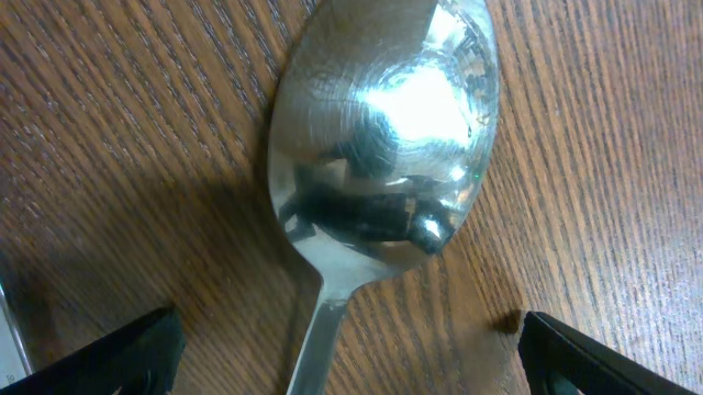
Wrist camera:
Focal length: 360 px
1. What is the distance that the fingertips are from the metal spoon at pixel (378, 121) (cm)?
6
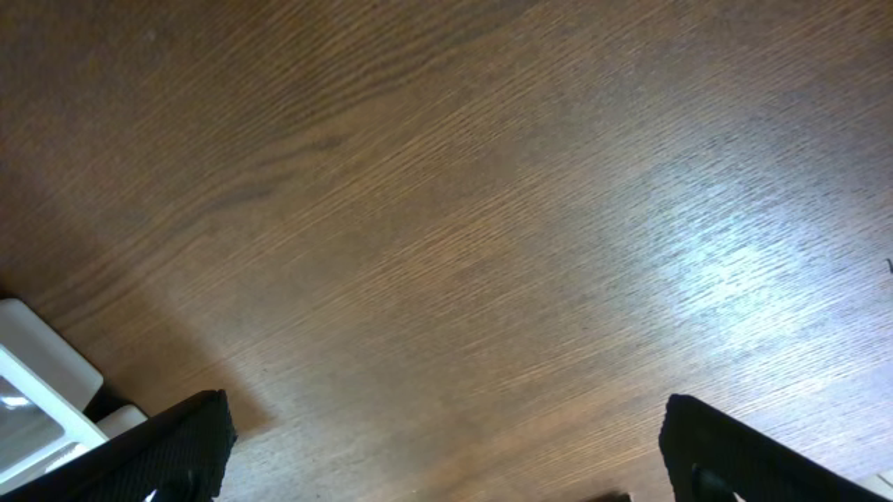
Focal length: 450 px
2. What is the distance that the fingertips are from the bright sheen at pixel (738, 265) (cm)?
23
